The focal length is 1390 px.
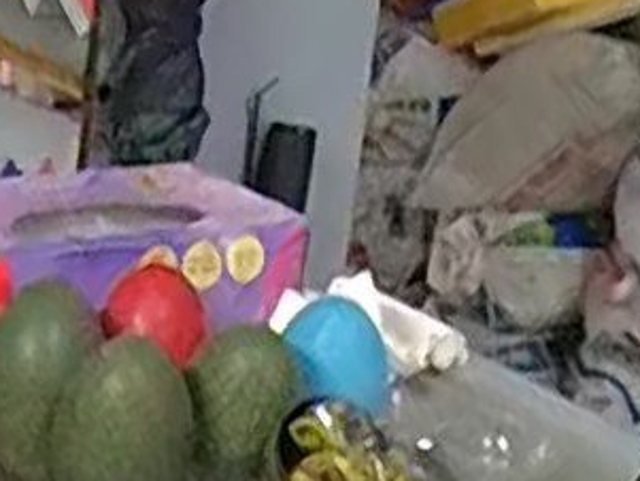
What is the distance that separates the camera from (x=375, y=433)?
1.951 feet

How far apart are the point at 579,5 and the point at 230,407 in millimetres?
2016

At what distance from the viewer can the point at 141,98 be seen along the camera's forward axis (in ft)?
2.919

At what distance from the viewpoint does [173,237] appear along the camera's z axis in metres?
0.757

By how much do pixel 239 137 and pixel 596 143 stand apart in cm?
148.2

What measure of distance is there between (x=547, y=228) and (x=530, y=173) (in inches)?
4.12

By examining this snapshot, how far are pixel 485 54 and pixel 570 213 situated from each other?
37.8 centimetres

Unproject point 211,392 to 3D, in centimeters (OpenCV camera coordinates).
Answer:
(-4.8, 6.7, 62.4)

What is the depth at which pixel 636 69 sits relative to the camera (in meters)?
2.293

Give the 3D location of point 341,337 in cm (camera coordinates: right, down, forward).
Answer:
(1.0, 4.6, 67.3)

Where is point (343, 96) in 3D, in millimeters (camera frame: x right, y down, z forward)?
(17, -105, 1017)

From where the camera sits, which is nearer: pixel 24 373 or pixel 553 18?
pixel 24 373

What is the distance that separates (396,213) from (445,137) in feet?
0.601

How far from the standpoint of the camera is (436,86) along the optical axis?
2.718 m

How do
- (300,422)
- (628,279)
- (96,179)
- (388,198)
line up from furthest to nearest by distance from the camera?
1. (388,198)
2. (628,279)
3. (96,179)
4. (300,422)

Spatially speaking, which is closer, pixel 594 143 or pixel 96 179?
pixel 96 179

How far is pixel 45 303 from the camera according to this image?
633 millimetres

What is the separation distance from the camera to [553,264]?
97.06 inches

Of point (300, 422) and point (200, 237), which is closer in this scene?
point (300, 422)

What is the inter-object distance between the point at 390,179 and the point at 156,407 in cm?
216.7

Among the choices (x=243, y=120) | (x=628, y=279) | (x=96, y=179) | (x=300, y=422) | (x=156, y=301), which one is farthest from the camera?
(x=628, y=279)

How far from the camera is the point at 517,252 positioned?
2.481 meters

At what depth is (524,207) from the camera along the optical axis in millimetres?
2447
